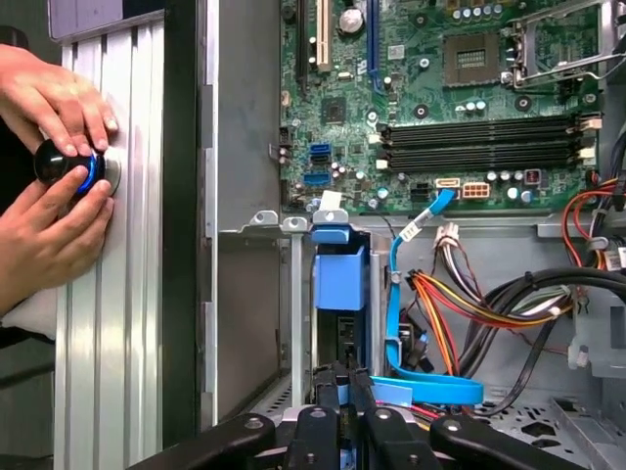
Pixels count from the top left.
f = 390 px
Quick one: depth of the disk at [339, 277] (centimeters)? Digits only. 18.7
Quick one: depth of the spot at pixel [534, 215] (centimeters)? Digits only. 29.8
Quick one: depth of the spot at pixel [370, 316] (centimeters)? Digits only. 19.2
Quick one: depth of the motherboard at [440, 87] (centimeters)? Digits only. 31.0
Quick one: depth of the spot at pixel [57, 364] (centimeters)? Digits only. 43.5
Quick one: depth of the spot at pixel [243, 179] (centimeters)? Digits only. 28.2
